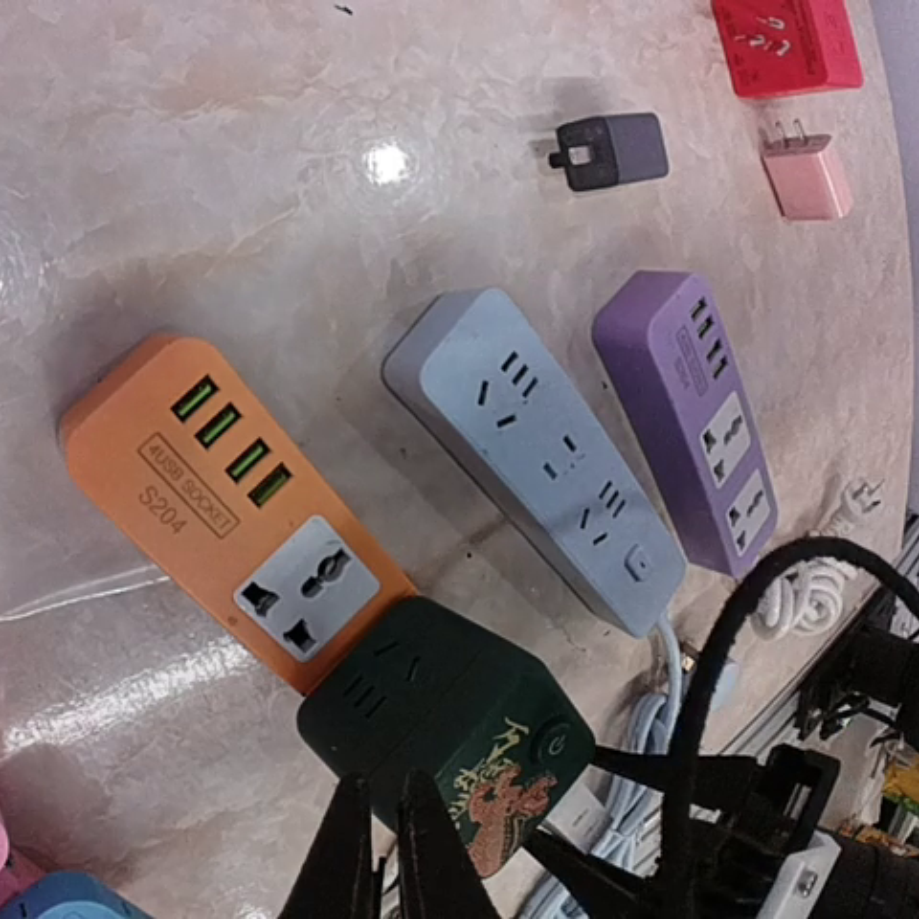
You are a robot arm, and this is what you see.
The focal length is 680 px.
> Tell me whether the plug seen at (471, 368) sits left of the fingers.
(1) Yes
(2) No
2
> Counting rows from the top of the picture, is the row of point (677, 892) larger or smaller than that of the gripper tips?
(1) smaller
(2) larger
2
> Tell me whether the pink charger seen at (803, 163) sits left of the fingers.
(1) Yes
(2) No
2
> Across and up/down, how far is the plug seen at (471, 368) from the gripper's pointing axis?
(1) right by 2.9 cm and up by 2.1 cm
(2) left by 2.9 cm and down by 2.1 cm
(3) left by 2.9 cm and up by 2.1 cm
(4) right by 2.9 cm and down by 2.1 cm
1
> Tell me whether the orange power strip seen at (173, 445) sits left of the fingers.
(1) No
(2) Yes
2
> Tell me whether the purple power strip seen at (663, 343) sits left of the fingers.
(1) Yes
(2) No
2
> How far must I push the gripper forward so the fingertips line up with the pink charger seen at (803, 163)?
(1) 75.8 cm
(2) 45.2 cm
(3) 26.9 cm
3
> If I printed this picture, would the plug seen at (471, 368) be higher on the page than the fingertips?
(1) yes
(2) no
1
